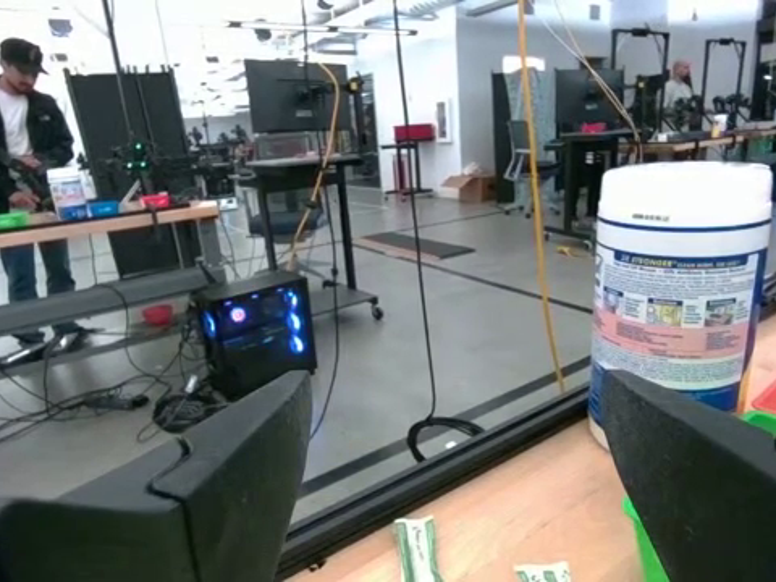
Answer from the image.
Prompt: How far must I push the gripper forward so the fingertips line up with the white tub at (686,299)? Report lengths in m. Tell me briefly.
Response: About 0.209 m.

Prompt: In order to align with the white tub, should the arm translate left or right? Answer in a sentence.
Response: I'd say right.

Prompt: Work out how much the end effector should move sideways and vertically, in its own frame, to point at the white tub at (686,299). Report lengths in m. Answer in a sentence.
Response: It's 0.164 m right and 0.057 m down.

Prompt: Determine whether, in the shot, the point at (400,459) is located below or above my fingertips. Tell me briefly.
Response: In the shot, the point at (400,459) is below the fingertips.

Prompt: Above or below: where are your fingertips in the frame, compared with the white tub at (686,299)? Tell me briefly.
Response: The fingertips appear below the white tub at (686,299) in the frame.

